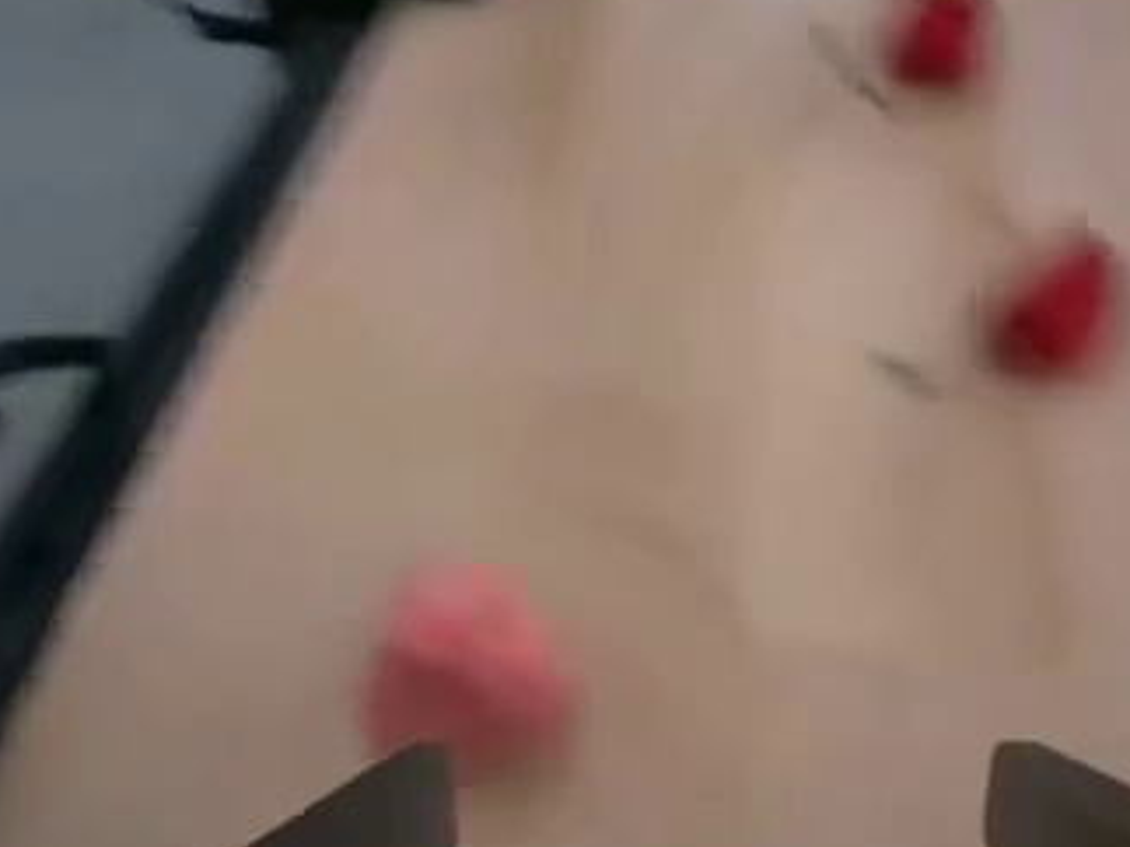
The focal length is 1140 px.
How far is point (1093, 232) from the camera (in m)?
0.219
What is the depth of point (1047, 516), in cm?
17.5
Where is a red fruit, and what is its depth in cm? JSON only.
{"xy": [1054, 313], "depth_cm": 19.3}
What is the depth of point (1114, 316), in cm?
20.1
